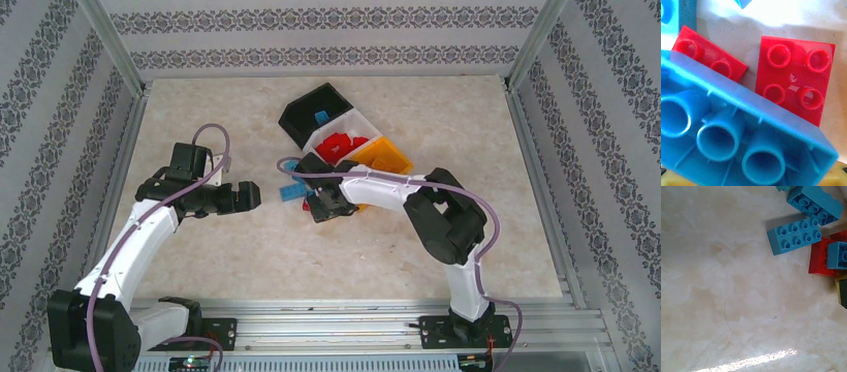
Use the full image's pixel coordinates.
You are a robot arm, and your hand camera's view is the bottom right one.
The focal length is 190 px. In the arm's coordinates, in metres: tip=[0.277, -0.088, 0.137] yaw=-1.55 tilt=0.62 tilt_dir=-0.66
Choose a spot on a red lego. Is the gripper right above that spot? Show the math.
Red lego: at (821, 256)
Going straight down, the gripper lands at: (707, 318)
Offset right in the image ≈ 0.143 m
Offset up in the image ≈ 0.075 m
Image right, in the arm's axes = (cos(yaw), sin(yaw)) = (cos(-1.55), sin(-1.55)) = (0.021, -1.000)
Image up, in the arm's axes = (-sin(yaw), cos(yaw)) = (1.000, 0.021)
Move = offset right × image right + offset up × image up = 0.143 × (0.021, -1.000) + 0.075 × (1.000, 0.021) = (0.078, -0.141) m
Goal = tip + move = (0.277, -0.088) + (0.078, -0.141) = (0.355, -0.229) m
Distance to move = √(0.078² + (-0.141)²) = 0.161 m
Lined up (within 0.02 m)? 0.161 ≥ 0.02, so no
